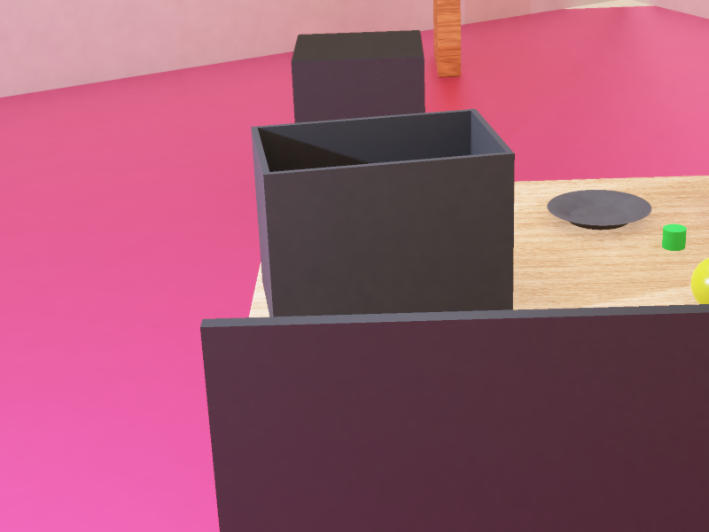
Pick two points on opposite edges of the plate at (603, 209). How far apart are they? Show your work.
Actual size: about 15.1 cm
Edges: (548, 209), (650, 209)
Apparent size = 650 - 548 = 102 px
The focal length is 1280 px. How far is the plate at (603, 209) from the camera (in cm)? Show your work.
Depth = focal length * actual size / apparent size = 1280 * 15.1 / 102 = 189.5 cm
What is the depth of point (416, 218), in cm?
153.0
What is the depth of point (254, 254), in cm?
343.6
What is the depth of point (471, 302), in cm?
158.4
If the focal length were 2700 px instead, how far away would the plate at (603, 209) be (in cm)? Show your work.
Depth = focal length * actual size / apparent size = 2700 * 15.1 / 102 = 399.7 cm
